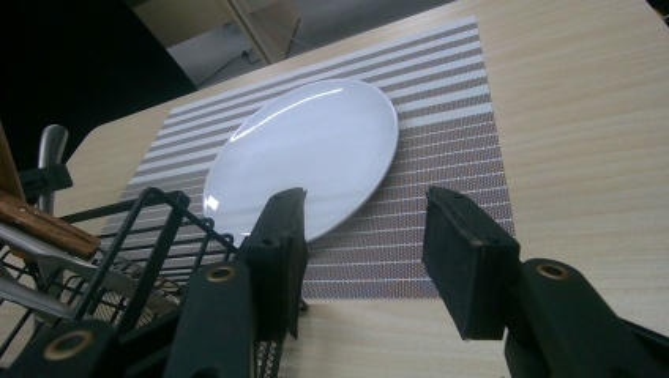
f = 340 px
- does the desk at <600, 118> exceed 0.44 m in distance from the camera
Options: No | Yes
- No
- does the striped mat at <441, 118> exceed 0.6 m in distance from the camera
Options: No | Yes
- No
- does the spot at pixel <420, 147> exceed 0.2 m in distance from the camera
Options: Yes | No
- Yes
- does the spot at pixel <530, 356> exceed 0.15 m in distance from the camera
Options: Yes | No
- No
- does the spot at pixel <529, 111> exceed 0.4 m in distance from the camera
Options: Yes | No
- No
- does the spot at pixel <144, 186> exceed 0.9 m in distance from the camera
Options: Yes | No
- No
